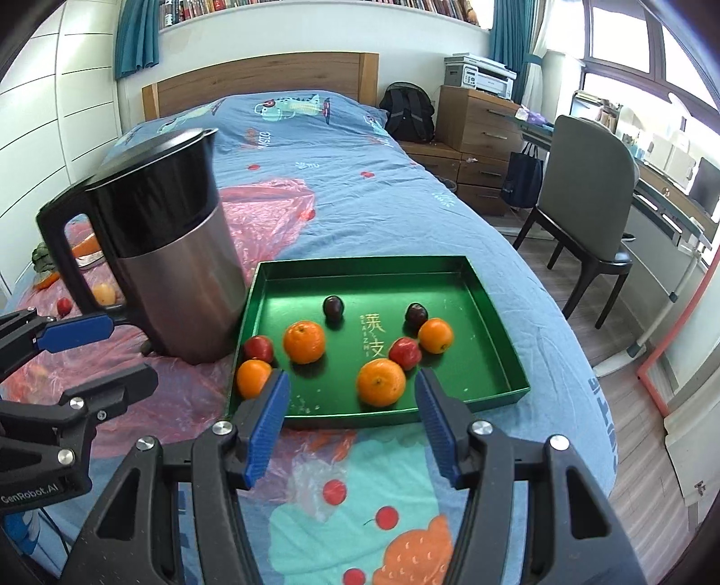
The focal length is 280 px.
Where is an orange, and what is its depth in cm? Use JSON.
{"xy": [381, 378], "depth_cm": 23.6}
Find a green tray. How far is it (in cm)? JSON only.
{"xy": [481, 370], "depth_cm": 27.9}
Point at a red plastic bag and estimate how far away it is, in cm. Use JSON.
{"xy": [268, 214], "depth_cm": 50.2}
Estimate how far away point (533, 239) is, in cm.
153.6
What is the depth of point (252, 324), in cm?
31.5
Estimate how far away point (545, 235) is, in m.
1.56
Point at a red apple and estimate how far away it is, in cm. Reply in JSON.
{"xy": [406, 354], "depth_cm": 26.6}
